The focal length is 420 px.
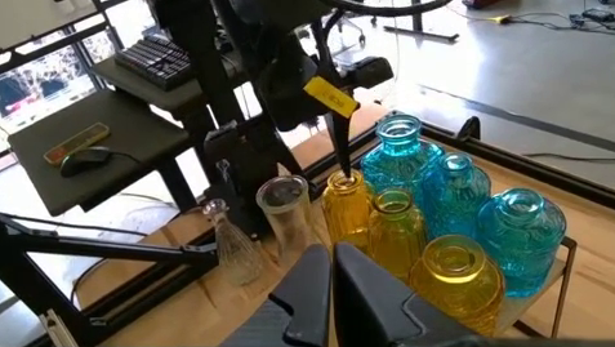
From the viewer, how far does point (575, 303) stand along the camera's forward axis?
0.526 m

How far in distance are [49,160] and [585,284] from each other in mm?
1129

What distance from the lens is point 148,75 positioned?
109.3cm

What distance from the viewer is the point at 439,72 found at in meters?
2.908

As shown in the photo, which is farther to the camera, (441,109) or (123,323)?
(441,109)

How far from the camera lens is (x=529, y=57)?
109.69 inches

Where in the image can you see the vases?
(435, 235)

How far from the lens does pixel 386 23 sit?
3.696m

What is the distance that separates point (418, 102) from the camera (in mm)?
2662

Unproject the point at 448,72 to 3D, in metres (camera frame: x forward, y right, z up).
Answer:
(2.872, 0.941, 0.673)

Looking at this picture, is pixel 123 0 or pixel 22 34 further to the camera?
pixel 123 0

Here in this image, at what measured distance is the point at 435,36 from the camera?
3.367 m

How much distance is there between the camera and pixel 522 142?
212.2 centimetres

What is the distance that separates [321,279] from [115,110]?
4.167 feet

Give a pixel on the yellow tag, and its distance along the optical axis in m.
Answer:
(329, 93), 0.341 m

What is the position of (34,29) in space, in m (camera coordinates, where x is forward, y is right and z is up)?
(2.574, -1.726, 0.912)

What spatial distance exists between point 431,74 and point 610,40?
1087 millimetres

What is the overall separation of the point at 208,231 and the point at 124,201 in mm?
1814

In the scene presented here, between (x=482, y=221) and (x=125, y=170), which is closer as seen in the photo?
(x=482, y=221)
